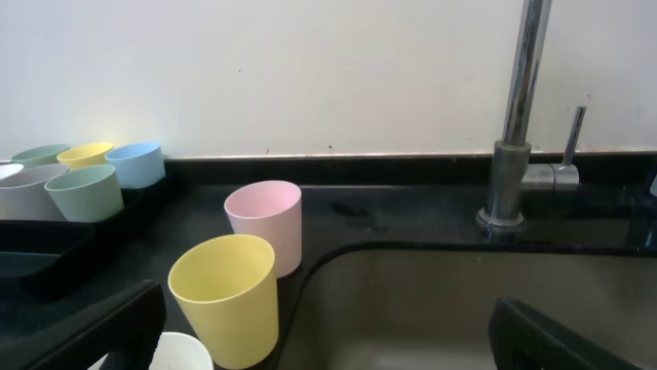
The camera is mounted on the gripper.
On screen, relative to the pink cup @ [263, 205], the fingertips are lower.
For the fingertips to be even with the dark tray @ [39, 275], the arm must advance 0.17 metres.
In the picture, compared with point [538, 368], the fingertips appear higher.
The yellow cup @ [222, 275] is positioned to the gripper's left.
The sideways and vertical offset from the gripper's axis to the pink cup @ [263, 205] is 0.07 metres left and 0.11 metres down.
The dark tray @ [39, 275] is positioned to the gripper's left.
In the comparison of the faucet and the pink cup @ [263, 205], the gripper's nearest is the pink cup.
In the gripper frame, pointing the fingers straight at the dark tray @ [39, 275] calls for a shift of 0.29 metres left and 0.15 metres down.
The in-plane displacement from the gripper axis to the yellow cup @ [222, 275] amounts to 0.09 metres left and 0.12 metres down.
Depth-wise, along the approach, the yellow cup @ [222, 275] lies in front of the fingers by 0.14 metres.
